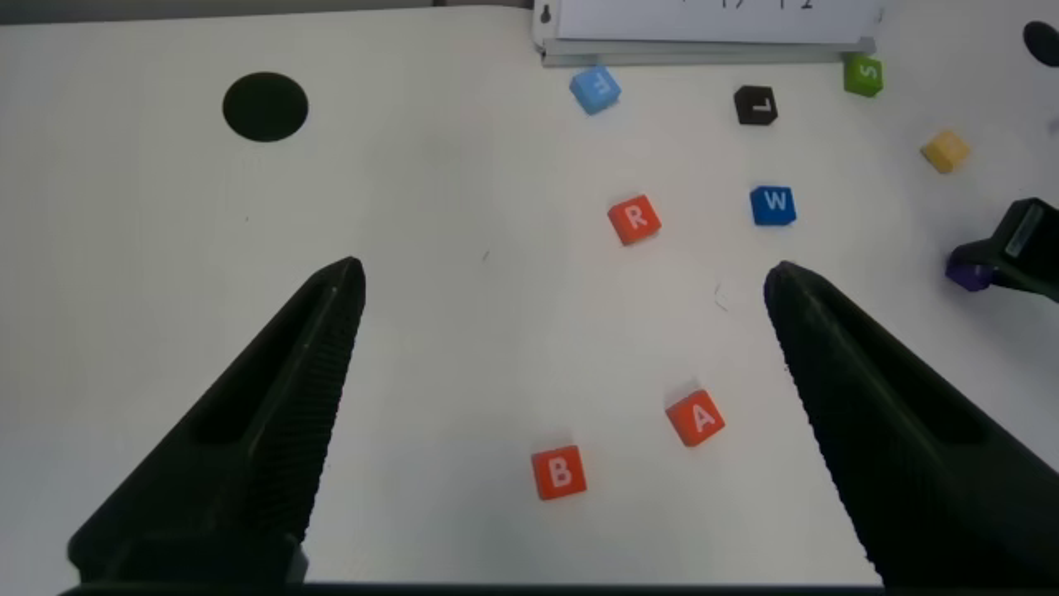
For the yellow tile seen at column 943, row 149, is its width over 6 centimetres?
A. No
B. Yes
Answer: A. No
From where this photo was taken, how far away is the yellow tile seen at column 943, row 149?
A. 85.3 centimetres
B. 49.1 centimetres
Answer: B. 49.1 centimetres
